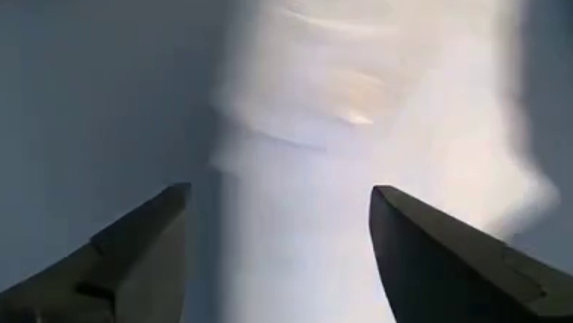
the depth at the surface at x=256, y=78? Roughly is fine. Say it as you would aloud. Answer: Twenty-six centimetres.
the depth at the surface at x=488, y=317? Roughly is fine. Say it as you would aloud. Answer: Seven centimetres.
the depth at the surface at x=494, y=185? Roughly is fine. Say it as you would aloud. Answer: Thirty-two centimetres.
the depth at the surface at x=409, y=297? Roughly is fine. Say it as you would aloud. Answer: Nine centimetres.
the depth at the surface at x=459, y=176? Roughly is fine. Say it as you would aloud. Answer: Thirty-one centimetres.
